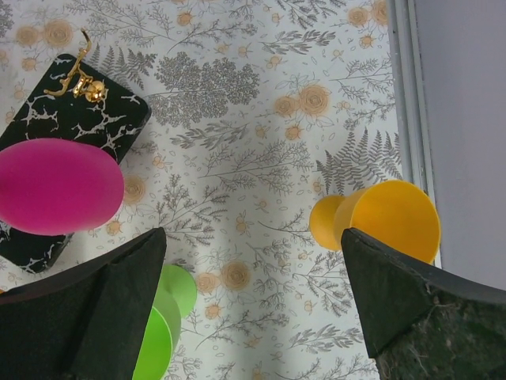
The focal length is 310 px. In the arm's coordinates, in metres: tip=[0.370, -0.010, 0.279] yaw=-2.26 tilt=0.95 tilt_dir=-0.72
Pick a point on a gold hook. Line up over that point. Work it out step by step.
Gold hook: at (88, 87)
Going straight down, the gripper lands at: (248, 222)
Error right in the picture ≈ -0.207 m
Error up in the picture ≈ 0.176 m
Picture right, in the arm's axes = (cos(yaw), sin(yaw)) = (cos(-2.26), sin(-2.26)) = (-0.636, -0.772)
Picture up, in the arm's axes = (-sin(yaw), cos(yaw)) = (0.772, -0.636)
Move = error right · picture right + error up · picture up = -0.207 · (-0.636, -0.772) + 0.176 · (0.772, -0.636) = (0.268, 0.048) m
Target = tip + move = (0.370, -0.010) + (0.268, 0.048) = (0.638, 0.038) m
Length of the move = √(0.268² + 0.048²) = 0.272 m
Lined up before the move (within 0.02 m)? 0.272 ≥ 0.02, so no
